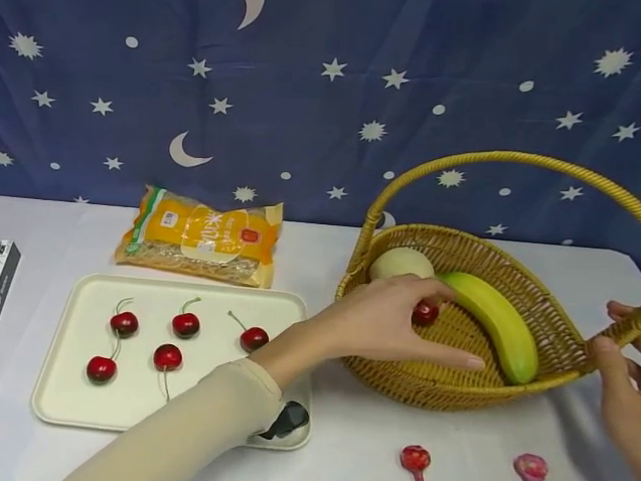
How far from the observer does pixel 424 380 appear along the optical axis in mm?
514

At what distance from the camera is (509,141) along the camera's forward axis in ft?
2.212

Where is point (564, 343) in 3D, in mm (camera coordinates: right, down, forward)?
(259, 126, 611)

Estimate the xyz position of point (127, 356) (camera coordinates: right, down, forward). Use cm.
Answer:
(-22.1, 15.2, 52.6)

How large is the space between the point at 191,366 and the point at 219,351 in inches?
1.58

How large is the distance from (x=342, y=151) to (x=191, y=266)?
0.260 m

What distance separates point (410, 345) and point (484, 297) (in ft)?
0.792

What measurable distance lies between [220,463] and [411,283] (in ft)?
0.895

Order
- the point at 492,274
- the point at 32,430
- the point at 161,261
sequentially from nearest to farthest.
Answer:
1. the point at 32,430
2. the point at 161,261
3. the point at 492,274

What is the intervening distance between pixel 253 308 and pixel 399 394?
196 mm

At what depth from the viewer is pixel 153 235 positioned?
633 mm

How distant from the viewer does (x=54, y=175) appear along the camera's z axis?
642 mm

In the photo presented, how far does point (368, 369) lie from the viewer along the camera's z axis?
56.0 centimetres

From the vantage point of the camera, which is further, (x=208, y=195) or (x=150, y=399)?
(x=208, y=195)

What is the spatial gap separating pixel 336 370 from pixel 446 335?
155 millimetres

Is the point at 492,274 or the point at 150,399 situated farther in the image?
the point at 492,274

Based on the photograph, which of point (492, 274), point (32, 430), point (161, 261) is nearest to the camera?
point (32, 430)

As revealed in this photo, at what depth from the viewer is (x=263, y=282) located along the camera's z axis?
0.635 m

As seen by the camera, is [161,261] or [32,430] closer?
[32,430]

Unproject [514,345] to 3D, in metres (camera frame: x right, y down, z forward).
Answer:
(0.214, 0.134, 0.620)

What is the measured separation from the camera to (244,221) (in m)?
0.675

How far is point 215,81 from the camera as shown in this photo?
0.557 m

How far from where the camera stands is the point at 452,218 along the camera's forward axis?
779mm
